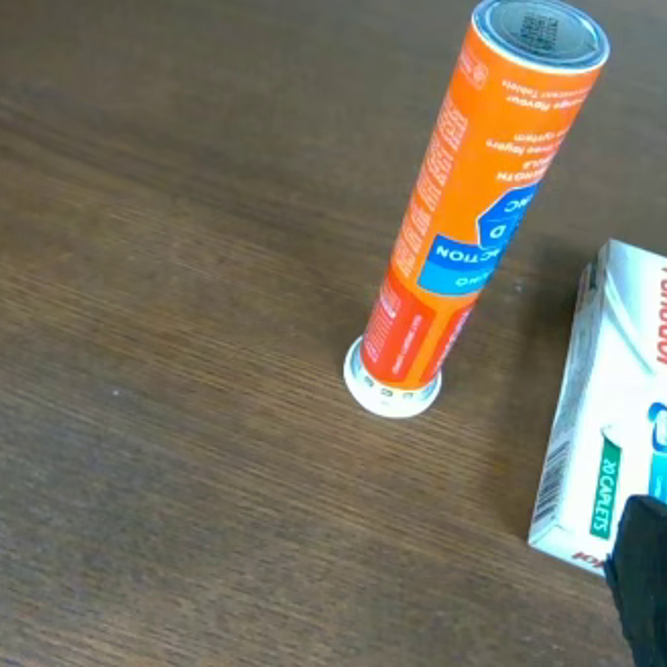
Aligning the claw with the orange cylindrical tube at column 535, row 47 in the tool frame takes 5 centimeters to the right and 6 centimeters up.
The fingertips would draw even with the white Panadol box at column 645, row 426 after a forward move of 10 centimeters.
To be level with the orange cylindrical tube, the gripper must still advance 7 centimeters.
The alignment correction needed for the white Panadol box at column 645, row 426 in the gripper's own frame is 11 centimeters to the right and 5 centimeters down.
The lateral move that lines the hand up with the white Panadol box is 11 centimeters to the right.
